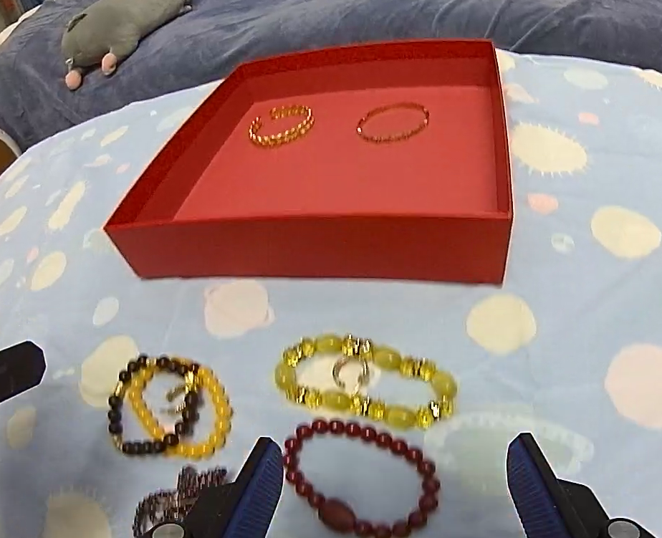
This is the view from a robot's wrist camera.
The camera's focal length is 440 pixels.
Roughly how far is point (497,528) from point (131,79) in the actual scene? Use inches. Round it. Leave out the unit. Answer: 45
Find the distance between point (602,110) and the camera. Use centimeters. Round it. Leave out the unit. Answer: 32
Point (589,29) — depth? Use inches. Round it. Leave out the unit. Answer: 27
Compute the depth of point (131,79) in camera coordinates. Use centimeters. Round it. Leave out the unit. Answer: 95
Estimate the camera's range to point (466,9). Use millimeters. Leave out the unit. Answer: 736
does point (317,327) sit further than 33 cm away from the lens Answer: No
